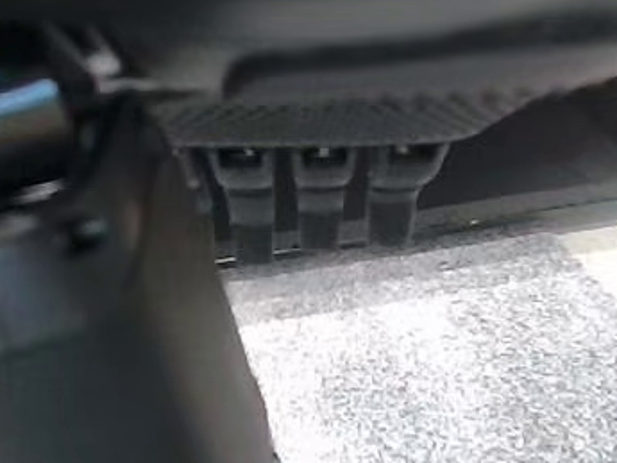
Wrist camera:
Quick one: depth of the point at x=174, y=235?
7.0 centimetres
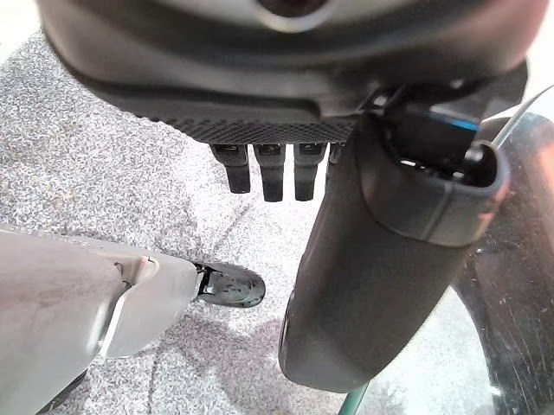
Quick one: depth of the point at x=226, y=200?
49.2 centimetres
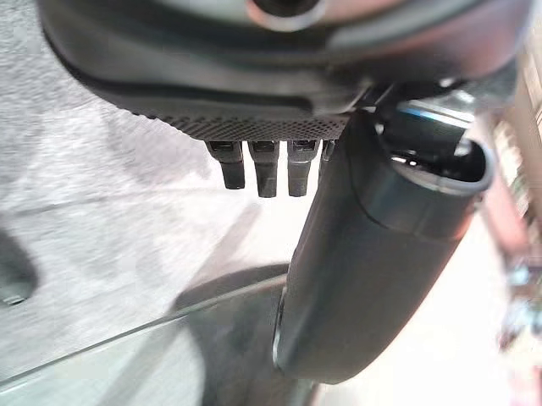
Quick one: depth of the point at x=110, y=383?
13.0 centimetres
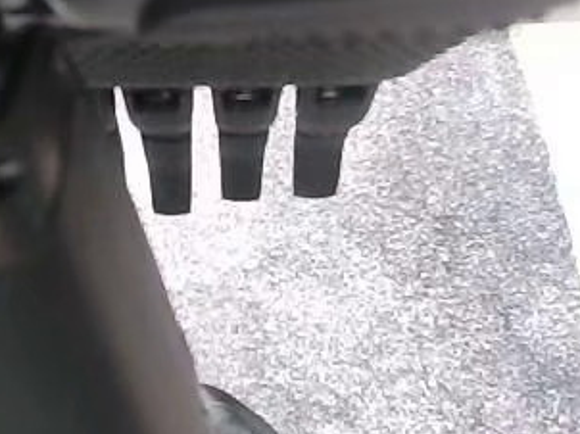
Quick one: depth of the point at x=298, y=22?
6.3 centimetres
